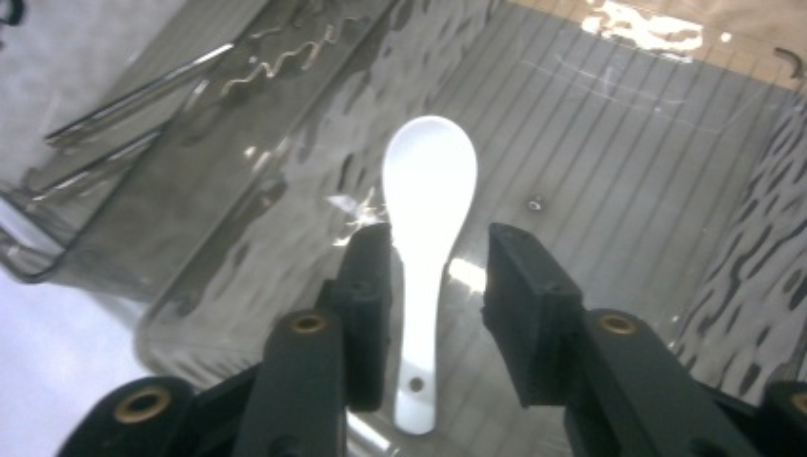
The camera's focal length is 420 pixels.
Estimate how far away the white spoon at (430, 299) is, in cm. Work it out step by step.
Physical size ≈ 13.3 cm
Endpoints: (430, 117), (430, 429)
Apparent size = 429 − 117 = 312 px
Depth = focal length × physical size ÷ apparent size = 420 × 13.3 ÷ 312 = 17.9 cm
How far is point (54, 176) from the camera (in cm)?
24.7
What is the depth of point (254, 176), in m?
0.136
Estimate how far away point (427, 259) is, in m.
0.179
